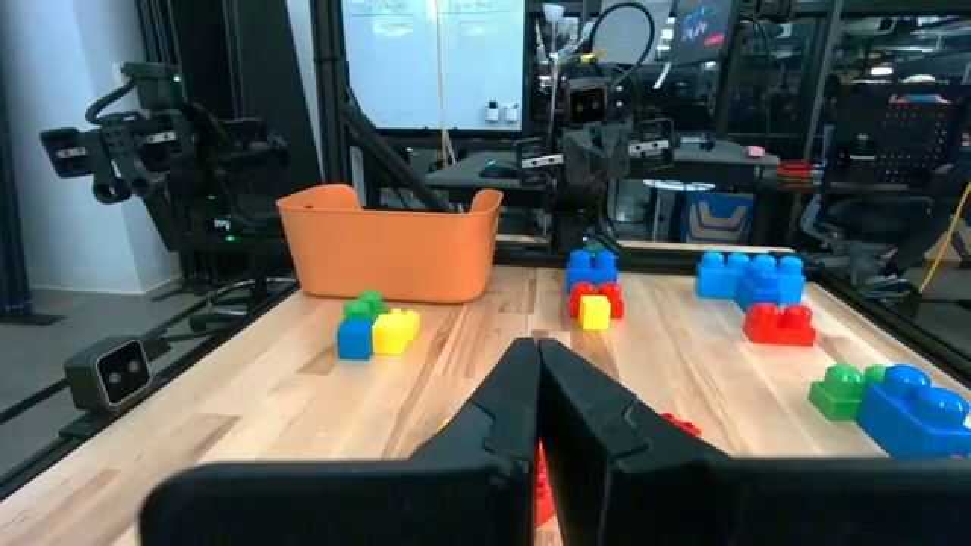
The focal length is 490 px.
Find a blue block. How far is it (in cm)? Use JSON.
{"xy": [355, 348], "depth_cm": 48.0}
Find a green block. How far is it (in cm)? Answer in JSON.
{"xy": [838, 392], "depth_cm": 40.2}
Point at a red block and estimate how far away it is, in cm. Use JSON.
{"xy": [777, 326], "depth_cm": 52.7}
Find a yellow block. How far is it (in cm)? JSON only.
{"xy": [595, 304], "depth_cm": 55.9}
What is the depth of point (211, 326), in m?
2.377
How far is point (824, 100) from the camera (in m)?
3.442
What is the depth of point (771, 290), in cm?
58.9
